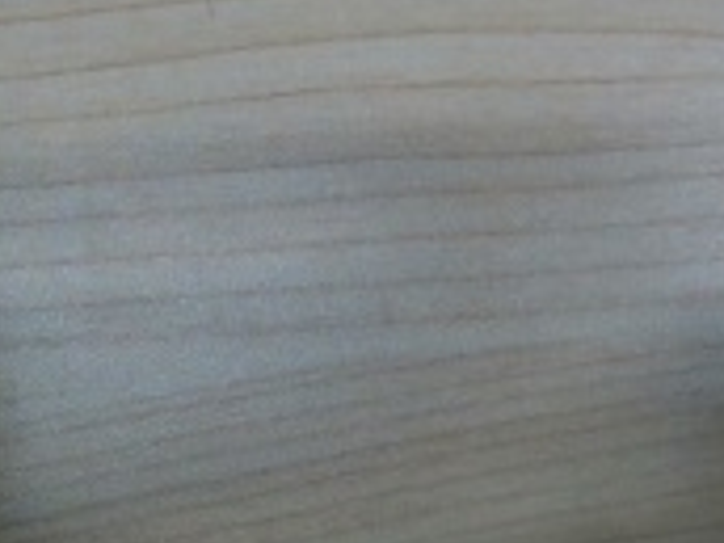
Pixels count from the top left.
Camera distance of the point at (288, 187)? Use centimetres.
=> Estimated at 10.9 centimetres.
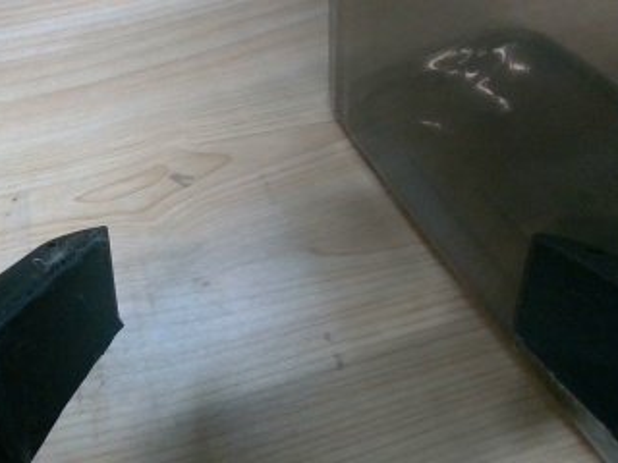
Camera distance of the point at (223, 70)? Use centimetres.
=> Estimated at 19.6 centimetres.
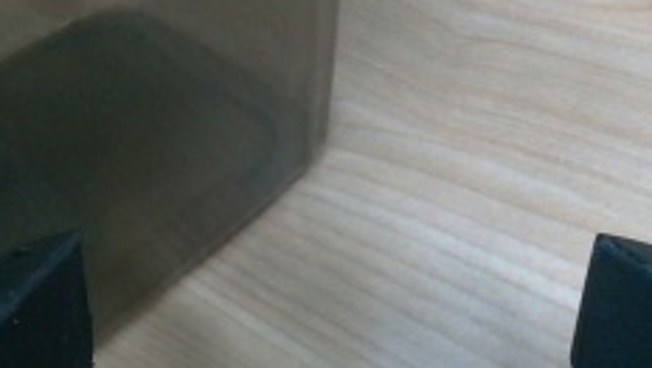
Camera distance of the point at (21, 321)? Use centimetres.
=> Estimated at 6.7 centimetres.
